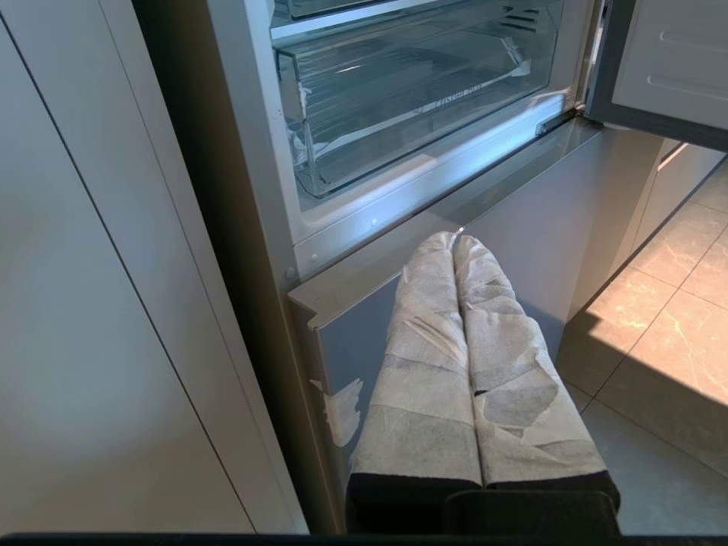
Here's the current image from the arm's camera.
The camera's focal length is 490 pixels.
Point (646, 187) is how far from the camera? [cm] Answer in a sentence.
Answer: The distance from the camera to point (646, 187) is 134 centimetres.
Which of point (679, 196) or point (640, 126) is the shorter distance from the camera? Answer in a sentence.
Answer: Looking at point (679, 196) and point (640, 126), the camera sits closer to point (640, 126).
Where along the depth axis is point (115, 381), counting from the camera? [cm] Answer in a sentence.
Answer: Looking through the camera, point (115, 381) is about 40 centimetres away.
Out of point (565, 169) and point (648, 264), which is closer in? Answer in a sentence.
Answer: When point (565, 169) and point (648, 264) are compared by distance to the camera, the closer is point (565, 169).
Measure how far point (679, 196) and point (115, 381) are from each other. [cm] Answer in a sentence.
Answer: As the crow flies, point (679, 196) to point (115, 381) is 204 centimetres.
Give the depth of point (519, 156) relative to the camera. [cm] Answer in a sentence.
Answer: Point (519, 156) is at a depth of 68 centimetres.
